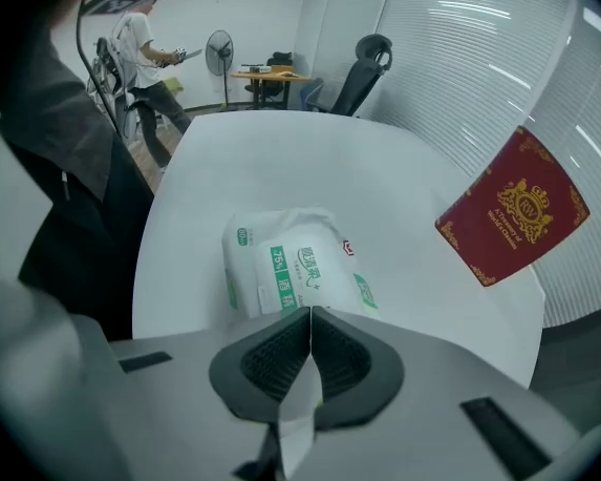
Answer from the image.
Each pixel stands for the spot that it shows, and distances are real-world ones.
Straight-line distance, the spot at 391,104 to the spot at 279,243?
44.0 inches
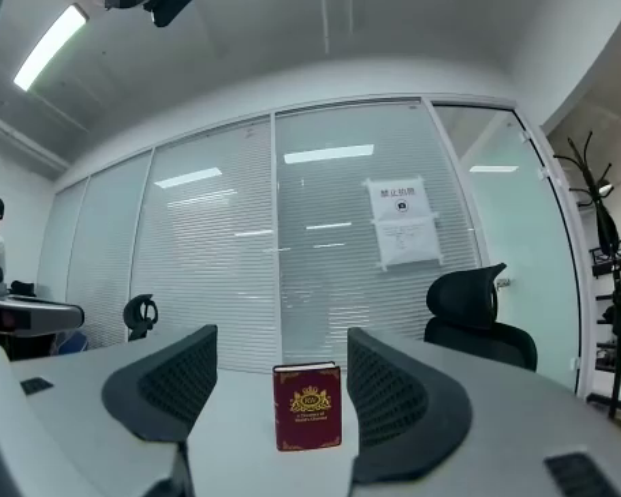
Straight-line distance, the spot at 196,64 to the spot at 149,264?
86.9 inches
